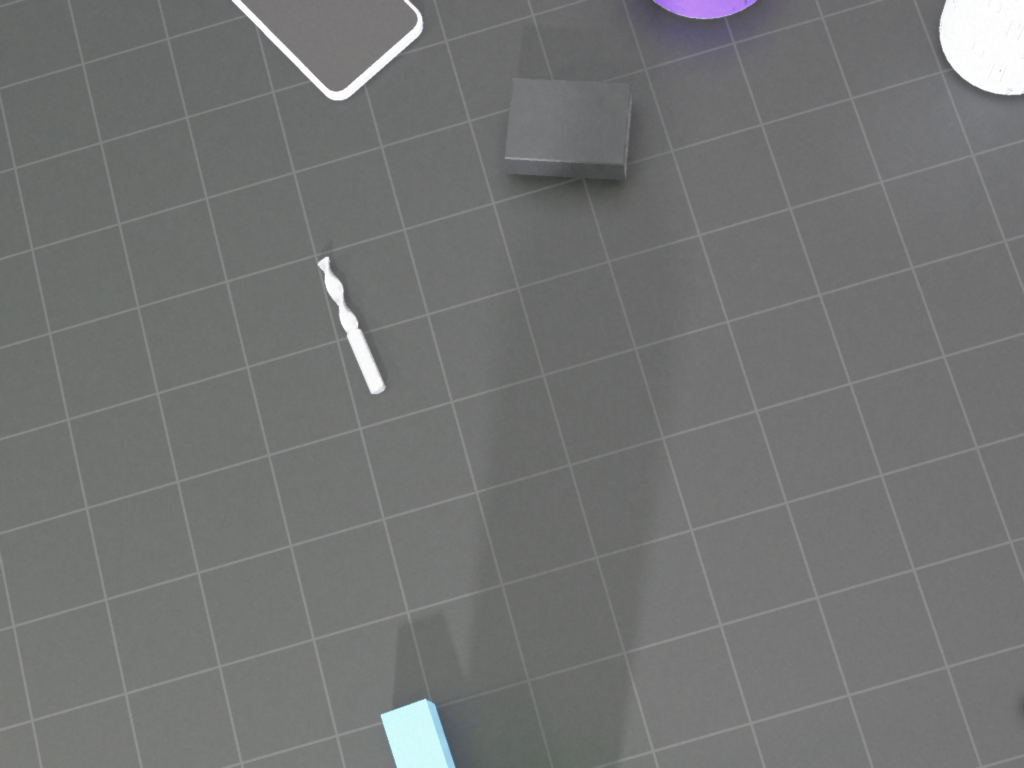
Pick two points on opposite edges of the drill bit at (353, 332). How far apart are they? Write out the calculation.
Actual span ≈ 8.1 cm
Edge pixels: (323, 259), (379, 392)
Apparent span = √((379 − 323)² + (392 − 259)²) = 144 px
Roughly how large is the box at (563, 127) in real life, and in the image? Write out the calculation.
Actual span ≈ 6.4 cm
Edge pixels: (508, 125), (628, 131)
Apparent span = √((628 − 508)² + (131 − 125)²) = 120 px
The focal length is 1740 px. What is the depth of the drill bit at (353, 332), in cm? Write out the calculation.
Distance from the camera = focal length × actual span / apparent span = 1740 × 8.1 / 144 = 97.9 cm
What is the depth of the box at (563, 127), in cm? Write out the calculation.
Distance from the camera = focal length × actual span / apparent span = 1740 × 6.4 / 120 = 92.8 cm
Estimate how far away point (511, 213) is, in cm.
94.5
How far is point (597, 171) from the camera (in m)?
0.934
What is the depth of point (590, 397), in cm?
91.5
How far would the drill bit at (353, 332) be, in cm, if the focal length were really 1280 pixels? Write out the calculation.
Distance from the camera = focal length × actual span / apparent span = 1280 × 8.1 / 144 = 72.0 cm
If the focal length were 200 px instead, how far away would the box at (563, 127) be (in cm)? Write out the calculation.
Distance from the camera = focal length × actual span / apparent span = 200 × 6.4 / 120 = 10.7 cm
